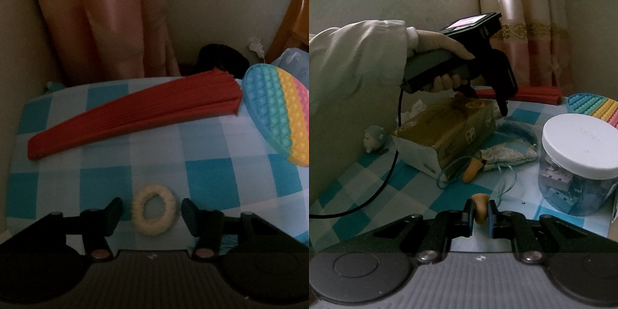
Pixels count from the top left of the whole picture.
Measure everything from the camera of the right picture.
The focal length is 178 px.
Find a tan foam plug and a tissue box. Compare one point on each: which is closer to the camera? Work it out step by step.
Tan foam plug: pixel (480, 209), depth ≈ 12.4 cm
Tissue box: pixel (449, 135), depth ≈ 20.0 cm
Comparison: 12.4 < 20.0
Answer: tan foam plug
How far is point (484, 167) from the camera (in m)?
0.227
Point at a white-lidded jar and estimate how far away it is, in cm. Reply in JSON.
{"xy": [584, 154], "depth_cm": 13.4}
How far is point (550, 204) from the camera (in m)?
0.182
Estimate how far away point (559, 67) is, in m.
0.679
